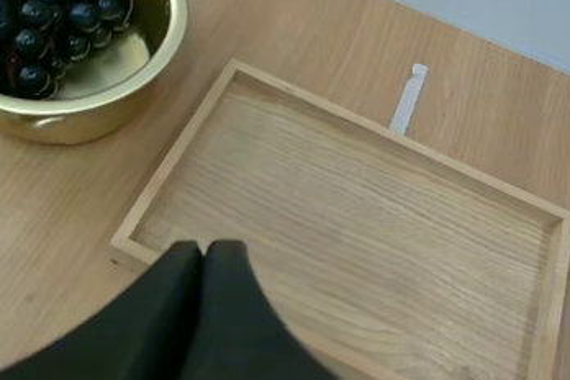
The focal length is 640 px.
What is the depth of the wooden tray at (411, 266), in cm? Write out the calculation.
Actual size ≈ 25.9 cm
Opposite edges: (161, 165), (556, 346)
Size in pixels = √((556 − 161)² + (346 − 165)²) = 434 px
Distance = focal length × actual size / size in pixels = 640 × 25.9 / 434 = 38.2 cm
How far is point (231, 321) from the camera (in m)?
0.084
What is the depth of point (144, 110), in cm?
44.6
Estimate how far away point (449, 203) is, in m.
0.431
